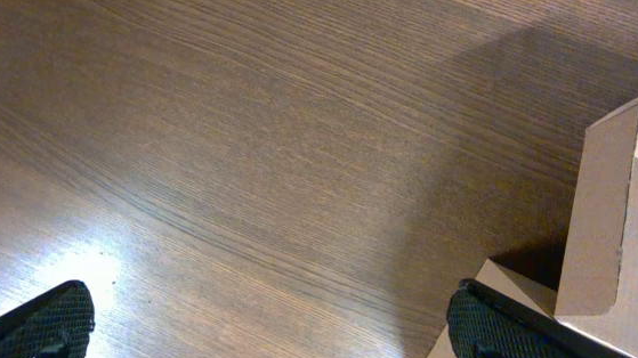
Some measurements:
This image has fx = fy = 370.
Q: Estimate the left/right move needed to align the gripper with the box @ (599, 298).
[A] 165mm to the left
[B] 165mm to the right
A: B
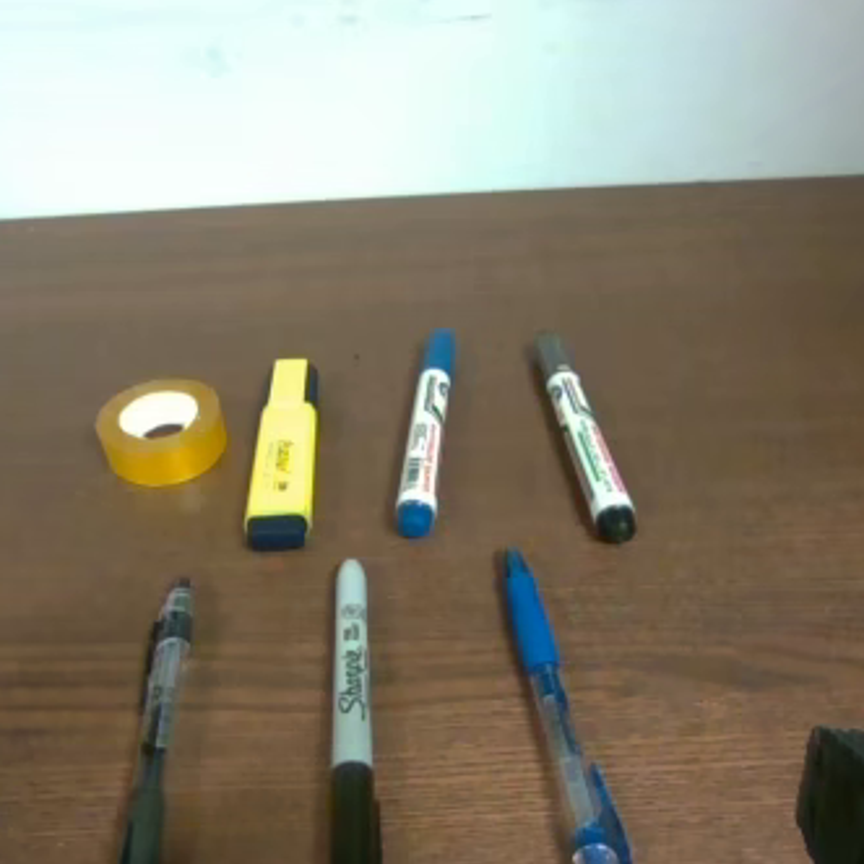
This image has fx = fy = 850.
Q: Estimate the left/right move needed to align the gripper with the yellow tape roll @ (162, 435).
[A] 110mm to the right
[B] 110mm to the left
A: B
